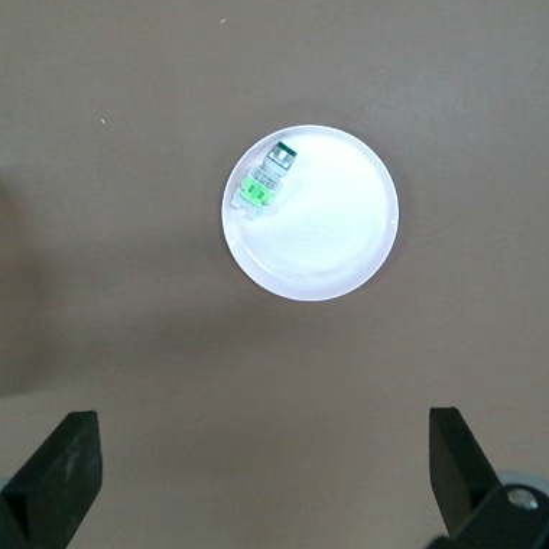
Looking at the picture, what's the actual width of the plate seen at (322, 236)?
Around 19 centimetres across.

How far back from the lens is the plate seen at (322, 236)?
The plate seen at (322, 236) sits about 60 centimetres away.

